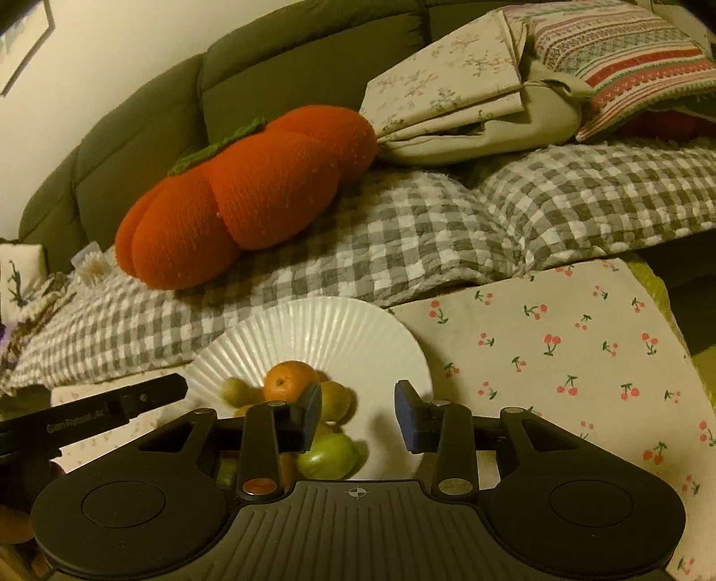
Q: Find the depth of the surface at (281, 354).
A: Along the camera's viewing axis, the surface at (281, 354) is 26.7 centimeters out.
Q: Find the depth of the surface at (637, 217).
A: Along the camera's viewing axis, the surface at (637, 217) is 23.0 centimeters out.
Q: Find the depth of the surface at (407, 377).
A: Along the camera's viewing axis, the surface at (407, 377) is 19.5 centimeters out.
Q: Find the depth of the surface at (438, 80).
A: Along the camera's viewing axis, the surface at (438, 80) is 37.1 centimeters out.
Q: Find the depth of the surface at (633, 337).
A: Along the camera's viewing axis, the surface at (633, 337) is 17.2 centimeters out.
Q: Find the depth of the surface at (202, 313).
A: Along the camera's viewing axis, the surface at (202, 313) is 32.4 centimeters out.
